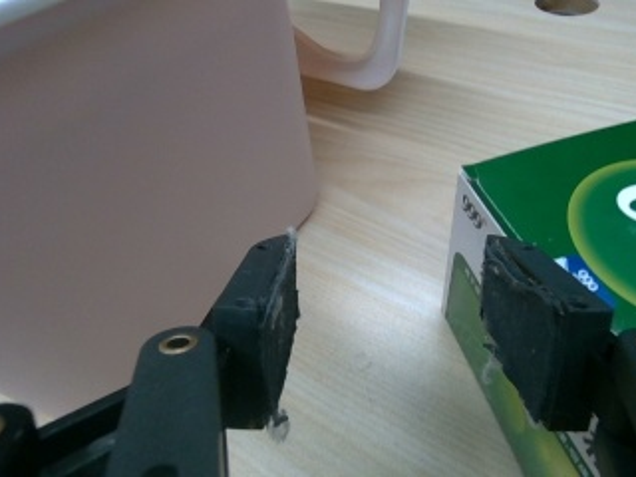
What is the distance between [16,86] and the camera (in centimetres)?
9.7

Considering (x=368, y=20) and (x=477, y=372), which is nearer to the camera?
(x=477, y=372)

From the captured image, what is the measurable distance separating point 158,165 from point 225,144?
27 mm

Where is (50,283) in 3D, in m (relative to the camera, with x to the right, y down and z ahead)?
(-0.072, 0.012, 0.122)

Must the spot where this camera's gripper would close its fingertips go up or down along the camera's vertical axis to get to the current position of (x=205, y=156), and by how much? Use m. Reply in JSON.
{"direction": "up", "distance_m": 0.034}

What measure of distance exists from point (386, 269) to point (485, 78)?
173 millimetres

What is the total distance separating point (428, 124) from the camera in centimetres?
25.8

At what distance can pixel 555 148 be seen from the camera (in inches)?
4.70

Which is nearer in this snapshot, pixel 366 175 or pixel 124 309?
pixel 124 309

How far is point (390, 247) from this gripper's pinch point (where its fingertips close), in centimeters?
9.0

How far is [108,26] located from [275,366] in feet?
0.296

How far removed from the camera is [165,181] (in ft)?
0.457

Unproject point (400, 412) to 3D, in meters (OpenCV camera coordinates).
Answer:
(0.029, 0.062, 0.151)

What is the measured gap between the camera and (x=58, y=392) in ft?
0.455

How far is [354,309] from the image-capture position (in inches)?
7.15

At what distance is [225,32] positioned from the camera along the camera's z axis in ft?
0.445

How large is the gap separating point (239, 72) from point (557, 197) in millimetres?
106

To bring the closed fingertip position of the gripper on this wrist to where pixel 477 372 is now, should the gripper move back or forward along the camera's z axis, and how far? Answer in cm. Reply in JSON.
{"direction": "forward", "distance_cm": 4.0}

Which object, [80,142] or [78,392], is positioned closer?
[80,142]

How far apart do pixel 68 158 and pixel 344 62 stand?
0.583 feet

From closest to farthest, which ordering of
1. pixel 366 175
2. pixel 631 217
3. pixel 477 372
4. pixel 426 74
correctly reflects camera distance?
pixel 631 217, pixel 477 372, pixel 366 175, pixel 426 74

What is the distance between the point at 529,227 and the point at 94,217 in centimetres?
11.6

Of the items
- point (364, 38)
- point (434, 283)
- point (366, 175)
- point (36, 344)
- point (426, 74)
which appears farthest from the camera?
point (364, 38)

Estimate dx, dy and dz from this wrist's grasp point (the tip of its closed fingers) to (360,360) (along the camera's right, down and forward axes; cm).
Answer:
(-0.1, 4.1, 5.5)

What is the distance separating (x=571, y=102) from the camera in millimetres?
255

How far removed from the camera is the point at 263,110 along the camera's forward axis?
0.161 metres

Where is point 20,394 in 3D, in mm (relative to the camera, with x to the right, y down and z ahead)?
(-85, 45, 131)
